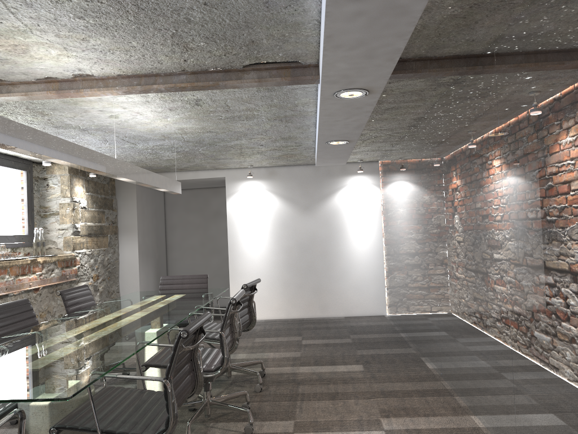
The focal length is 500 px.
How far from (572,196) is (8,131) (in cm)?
226

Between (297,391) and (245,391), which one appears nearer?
(245,391)

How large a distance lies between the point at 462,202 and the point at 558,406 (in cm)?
147

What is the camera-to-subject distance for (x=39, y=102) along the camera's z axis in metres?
3.32

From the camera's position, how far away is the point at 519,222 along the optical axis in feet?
7.76

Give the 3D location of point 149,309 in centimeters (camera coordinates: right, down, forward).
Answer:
(-99, 66, 355)

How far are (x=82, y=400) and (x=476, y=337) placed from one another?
2.25m

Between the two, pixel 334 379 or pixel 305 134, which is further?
pixel 305 134

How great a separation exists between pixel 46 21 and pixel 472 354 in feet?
9.72

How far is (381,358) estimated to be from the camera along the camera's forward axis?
467 centimetres

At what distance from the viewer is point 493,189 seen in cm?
268

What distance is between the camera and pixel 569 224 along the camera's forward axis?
6.25 feet

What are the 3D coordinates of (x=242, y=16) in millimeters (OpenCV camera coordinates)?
(-198, -860, 2152)

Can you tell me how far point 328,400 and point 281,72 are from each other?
2275 mm

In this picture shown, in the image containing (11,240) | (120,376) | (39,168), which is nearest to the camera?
(120,376)

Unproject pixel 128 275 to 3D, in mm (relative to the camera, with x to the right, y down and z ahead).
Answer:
(-2290, 833, 7138)

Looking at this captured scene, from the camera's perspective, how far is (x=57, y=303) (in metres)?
5.39

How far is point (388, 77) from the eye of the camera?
2.66 metres

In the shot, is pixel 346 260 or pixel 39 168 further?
pixel 346 260

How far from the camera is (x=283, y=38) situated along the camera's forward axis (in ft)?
7.92

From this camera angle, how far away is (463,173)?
3191mm

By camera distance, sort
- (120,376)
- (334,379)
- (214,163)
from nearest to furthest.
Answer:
(120,376), (334,379), (214,163)

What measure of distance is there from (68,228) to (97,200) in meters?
0.78
